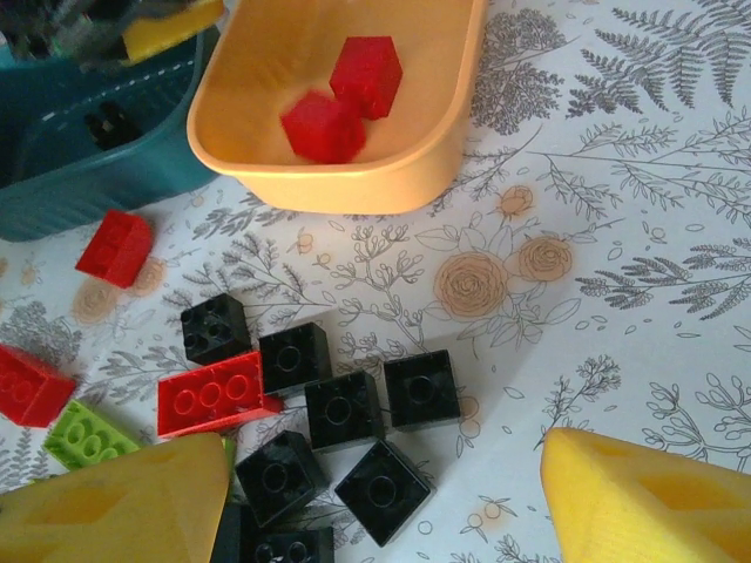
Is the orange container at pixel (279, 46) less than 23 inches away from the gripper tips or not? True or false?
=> true
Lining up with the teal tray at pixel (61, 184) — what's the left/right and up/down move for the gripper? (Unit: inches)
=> left 8.0 inches / up 0.2 inches
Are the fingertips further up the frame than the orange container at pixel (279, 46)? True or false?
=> false
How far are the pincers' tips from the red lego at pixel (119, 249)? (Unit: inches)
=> 10.9 inches
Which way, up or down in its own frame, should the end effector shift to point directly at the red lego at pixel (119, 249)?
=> down
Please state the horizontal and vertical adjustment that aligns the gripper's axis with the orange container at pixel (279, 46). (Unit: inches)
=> left 2.8 inches / up 3.4 inches
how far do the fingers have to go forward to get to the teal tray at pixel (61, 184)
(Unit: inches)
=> 8.8 inches
